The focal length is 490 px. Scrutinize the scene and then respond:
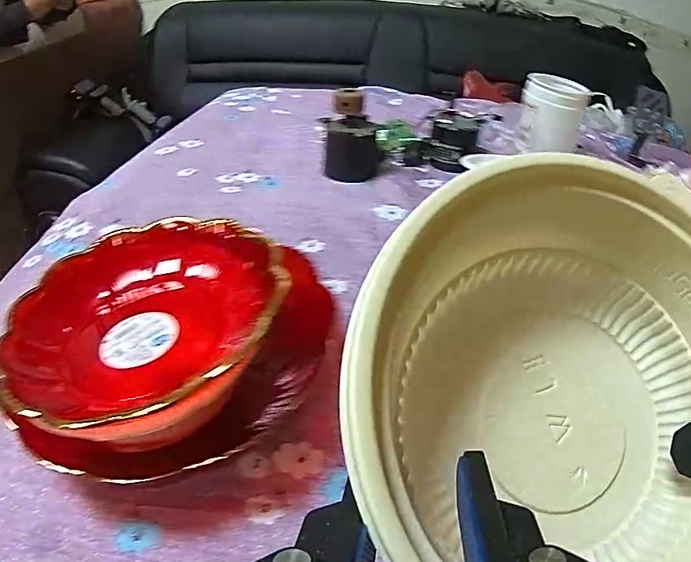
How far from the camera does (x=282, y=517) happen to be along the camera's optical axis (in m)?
0.212

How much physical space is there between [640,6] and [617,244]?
6.302 ft

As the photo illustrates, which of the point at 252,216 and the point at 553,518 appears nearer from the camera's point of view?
the point at 553,518

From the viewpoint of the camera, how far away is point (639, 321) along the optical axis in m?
0.153

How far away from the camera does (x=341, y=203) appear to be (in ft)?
1.527

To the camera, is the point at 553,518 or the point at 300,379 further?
the point at 300,379

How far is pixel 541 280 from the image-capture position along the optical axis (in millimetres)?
153

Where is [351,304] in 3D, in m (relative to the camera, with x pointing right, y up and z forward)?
(0.004, -0.017, 0.346)

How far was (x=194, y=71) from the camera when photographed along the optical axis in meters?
1.520

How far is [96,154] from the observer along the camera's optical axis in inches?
48.42

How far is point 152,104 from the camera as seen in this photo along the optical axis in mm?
1539

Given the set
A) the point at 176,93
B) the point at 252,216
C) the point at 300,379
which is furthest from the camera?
the point at 176,93

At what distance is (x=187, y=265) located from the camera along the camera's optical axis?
283mm

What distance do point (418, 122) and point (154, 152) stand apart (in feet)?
1.157

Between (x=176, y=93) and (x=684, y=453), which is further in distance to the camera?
(x=176, y=93)

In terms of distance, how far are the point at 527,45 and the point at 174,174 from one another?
136.1 centimetres

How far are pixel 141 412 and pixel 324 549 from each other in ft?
0.404

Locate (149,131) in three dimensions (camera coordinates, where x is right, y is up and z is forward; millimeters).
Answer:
(-590, 451, 1327)

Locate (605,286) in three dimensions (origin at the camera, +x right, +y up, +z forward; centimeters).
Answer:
(9.1, 0.0, 15.5)

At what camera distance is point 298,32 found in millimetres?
1462

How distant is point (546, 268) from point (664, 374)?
0.203ft

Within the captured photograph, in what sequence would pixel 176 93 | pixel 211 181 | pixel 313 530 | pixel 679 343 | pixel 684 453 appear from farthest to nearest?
1. pixel 176 93
2. pixel 211 181
3. pixel 679 343
4. pixel 684 453
5. pixel 313 530

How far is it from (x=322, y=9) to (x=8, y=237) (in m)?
1.223
